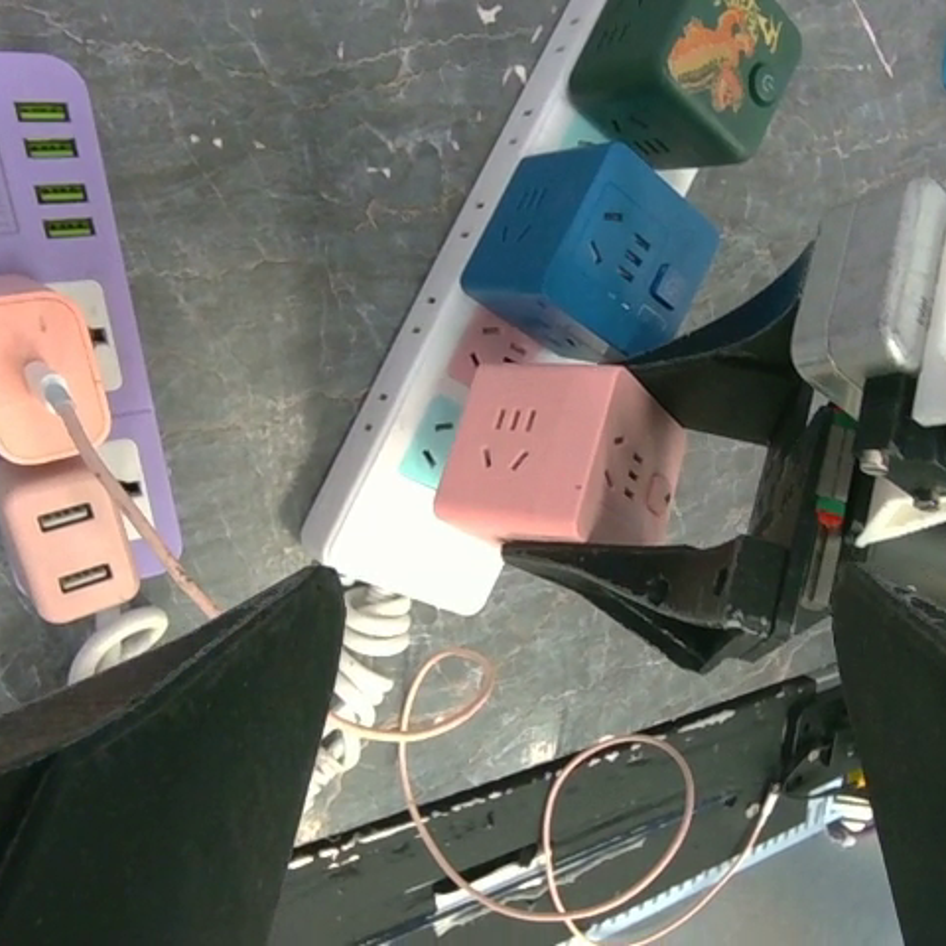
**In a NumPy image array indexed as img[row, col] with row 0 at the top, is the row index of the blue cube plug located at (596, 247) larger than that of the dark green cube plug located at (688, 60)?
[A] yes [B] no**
A

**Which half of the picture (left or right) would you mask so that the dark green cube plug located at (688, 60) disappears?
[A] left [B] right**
B

